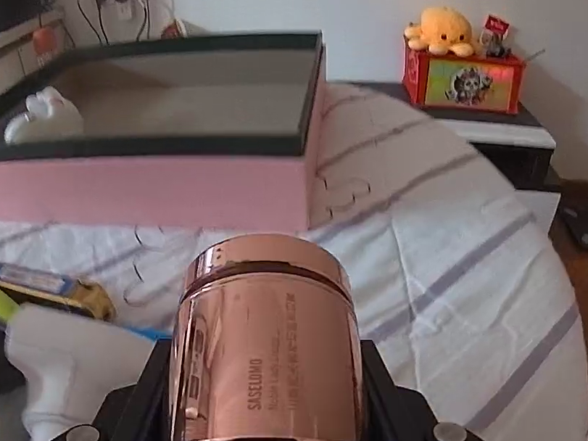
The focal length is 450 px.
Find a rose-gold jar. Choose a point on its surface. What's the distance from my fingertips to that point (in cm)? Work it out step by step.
Where the fingertips would meet: pixel (265, 363), depth ≈ 12.9 cm
Rose-gold jar: pixel (264, 360), depth ≈ 8.5 cm
Forward = object depth − fingertip depth = 8.5 − 12.9 = -4.4 cm
Right of the fingertips ≈ -0.1 cm
Down from the fingertips ≈ -1.3 cm
Distance = √(forward² + right² + down²) = √((-4.4)² + (-0.1)² + (-1.3)²) = 4.6 cm
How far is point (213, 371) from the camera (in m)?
0.085
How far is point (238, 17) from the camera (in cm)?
124.6
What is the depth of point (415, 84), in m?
1.140
